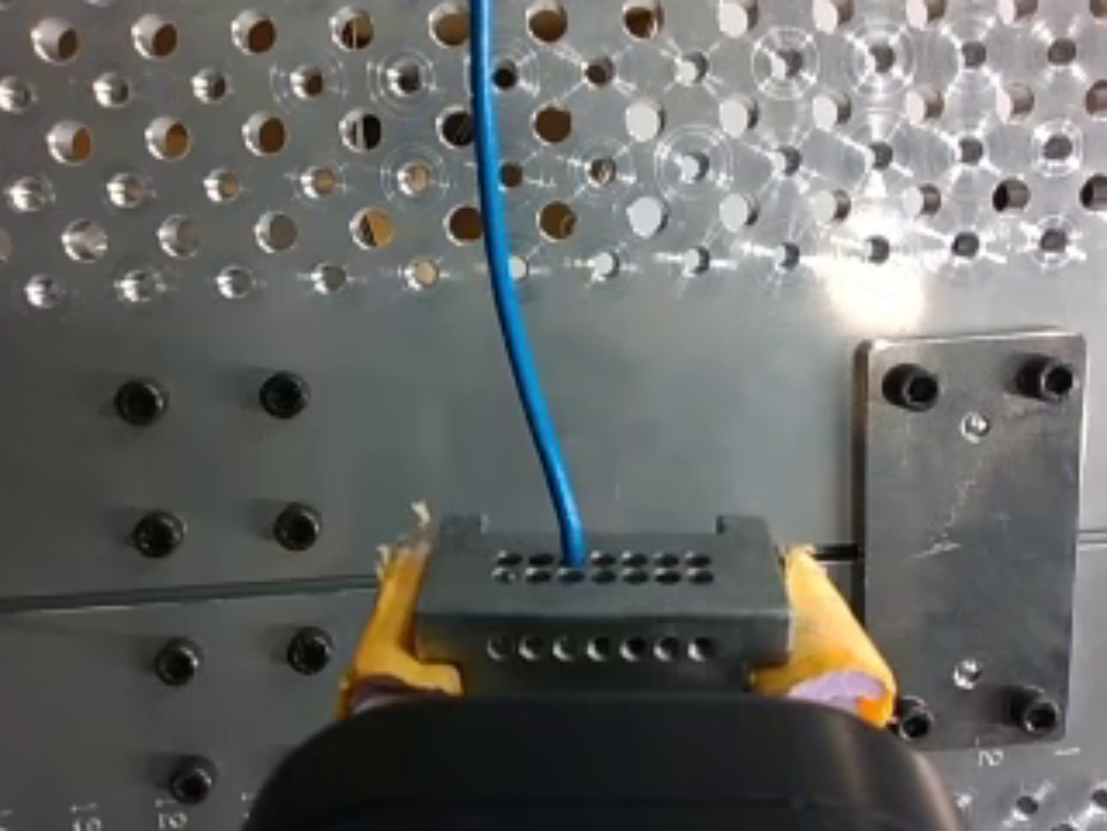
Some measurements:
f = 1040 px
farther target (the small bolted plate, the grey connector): The small bolted plate.
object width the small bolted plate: 5 cm.
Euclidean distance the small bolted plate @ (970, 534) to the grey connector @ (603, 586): 15 cm.
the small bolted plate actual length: 10 cm.
